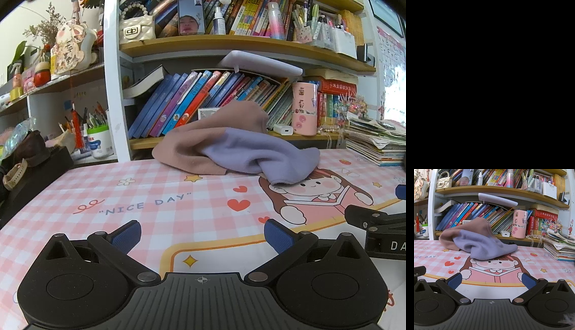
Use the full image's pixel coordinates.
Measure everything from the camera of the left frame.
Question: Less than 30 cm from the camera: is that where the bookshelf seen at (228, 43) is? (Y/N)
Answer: N

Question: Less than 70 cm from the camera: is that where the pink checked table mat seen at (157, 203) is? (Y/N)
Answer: Y

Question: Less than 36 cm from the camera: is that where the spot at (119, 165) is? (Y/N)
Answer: N

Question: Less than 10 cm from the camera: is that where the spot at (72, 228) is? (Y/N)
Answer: N

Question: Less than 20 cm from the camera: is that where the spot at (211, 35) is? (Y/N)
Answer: N

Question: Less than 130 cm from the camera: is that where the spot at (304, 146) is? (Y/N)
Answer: Y

